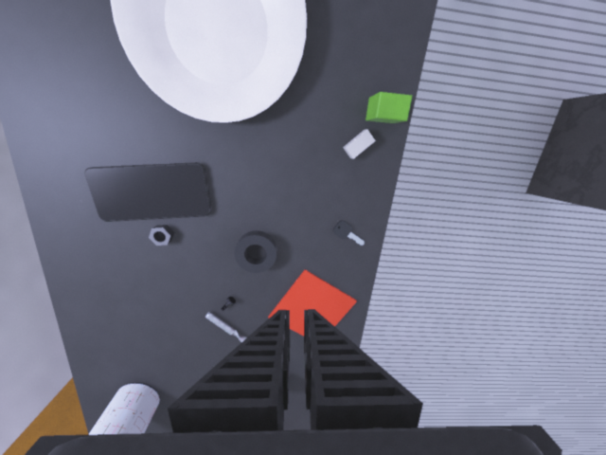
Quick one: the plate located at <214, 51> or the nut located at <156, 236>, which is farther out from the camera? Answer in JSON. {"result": "nut"}
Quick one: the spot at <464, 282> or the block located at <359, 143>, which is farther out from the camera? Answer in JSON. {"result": "spot at <464, 282>"}
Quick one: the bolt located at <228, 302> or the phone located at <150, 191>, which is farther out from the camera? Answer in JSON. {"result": "bolt"}
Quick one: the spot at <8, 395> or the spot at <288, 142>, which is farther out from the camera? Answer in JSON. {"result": "spot at <8, 395>"}
